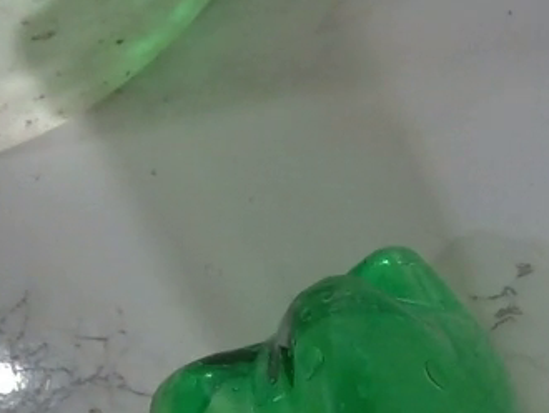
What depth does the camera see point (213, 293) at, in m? approx. 0.154 m
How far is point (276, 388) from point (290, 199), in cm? approx. 6.2 cm
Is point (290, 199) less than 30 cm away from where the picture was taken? yes
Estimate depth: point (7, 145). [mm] approx. 162 mm
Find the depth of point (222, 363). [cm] approx. 11.2 cm
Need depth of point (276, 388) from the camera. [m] approx. 0.099 m
